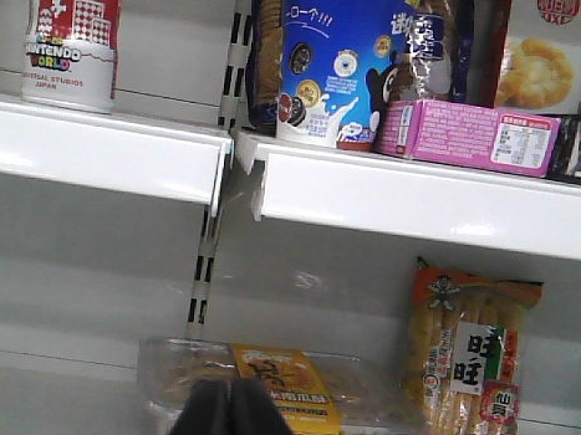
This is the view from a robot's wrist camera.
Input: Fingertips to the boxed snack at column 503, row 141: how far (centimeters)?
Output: 30 cm
